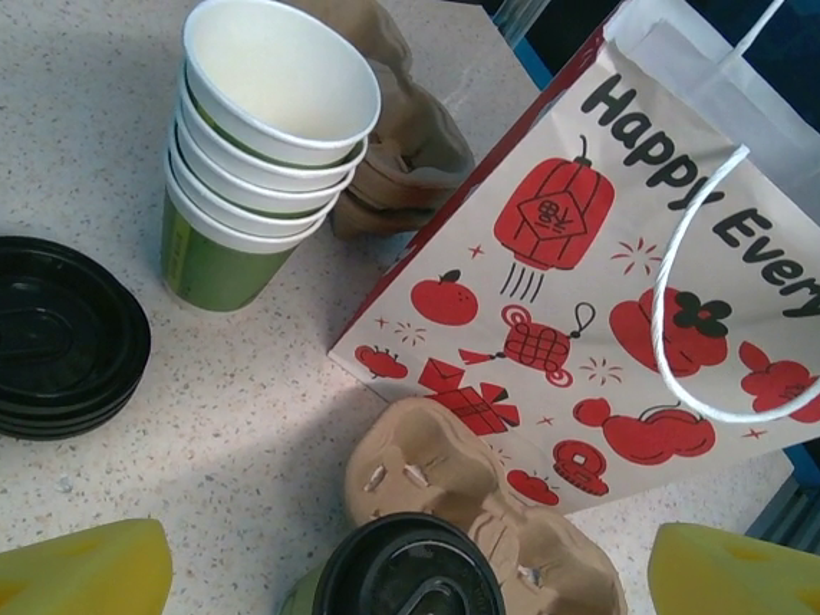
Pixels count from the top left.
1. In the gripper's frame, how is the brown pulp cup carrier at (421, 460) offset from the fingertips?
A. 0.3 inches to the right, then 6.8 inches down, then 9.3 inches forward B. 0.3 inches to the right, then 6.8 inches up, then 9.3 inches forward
A.
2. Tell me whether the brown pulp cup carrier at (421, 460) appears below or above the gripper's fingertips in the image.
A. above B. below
A.
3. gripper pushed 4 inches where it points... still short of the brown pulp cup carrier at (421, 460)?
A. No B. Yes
B.
